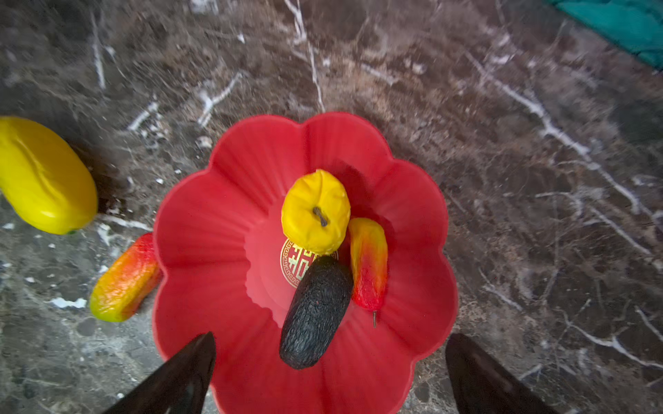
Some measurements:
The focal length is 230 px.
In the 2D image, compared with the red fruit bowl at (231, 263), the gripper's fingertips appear lower.
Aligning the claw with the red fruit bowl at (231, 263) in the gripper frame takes 9.2 centimeters left and 5.6 centimeters down.
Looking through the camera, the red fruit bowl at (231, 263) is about 22.4 centimeters away.
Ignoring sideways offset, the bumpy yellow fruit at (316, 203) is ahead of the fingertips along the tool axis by 10.9 centimeters.
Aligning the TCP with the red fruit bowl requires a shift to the left.
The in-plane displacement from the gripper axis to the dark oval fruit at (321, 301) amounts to 0.5 centimeters left and 5.8 centimeters down.
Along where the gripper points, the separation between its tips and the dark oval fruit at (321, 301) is 7.5 centimeters.
